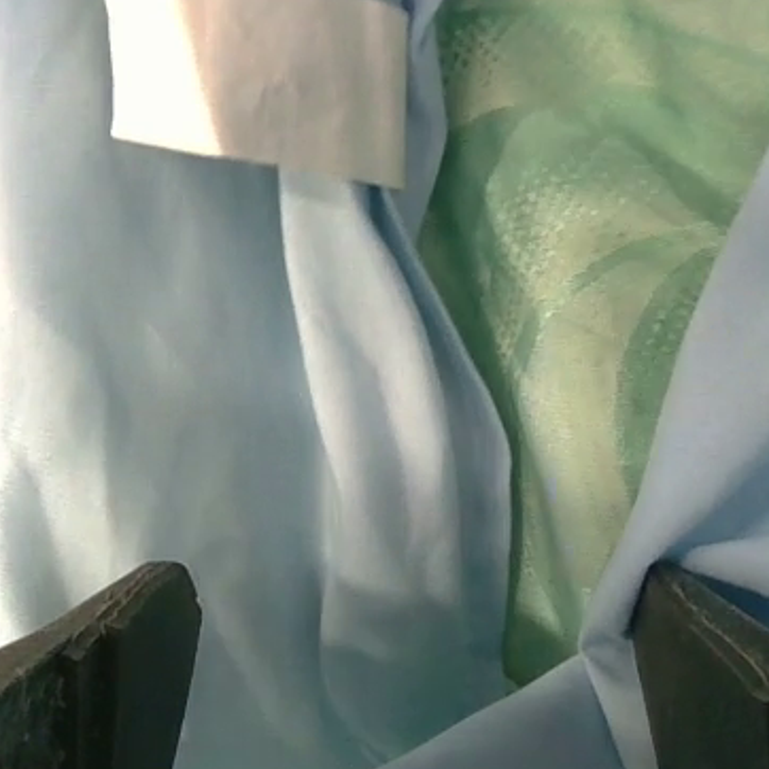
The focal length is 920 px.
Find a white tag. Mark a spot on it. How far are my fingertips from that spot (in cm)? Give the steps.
Where the fingertips would meet: at (410, 584), depth ≈ 14.9 cm
White tag: at (260, 58), depth ≈ 13.9 cm
Ahead = object depth − fingertip depth = 13.9 − 14.9 = -1.0 cm
Right of the fingertips ≈ -2.3 cm
Down from the fingertips ≈ -8.1 cm
Total distance = √(ahead² + right² + down²) = √((-1.0)² + (-2.3)² + (-8.1)²) = 8.5 cm
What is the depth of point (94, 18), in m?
0.142
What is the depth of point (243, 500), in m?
0.164
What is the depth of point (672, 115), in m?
0.155
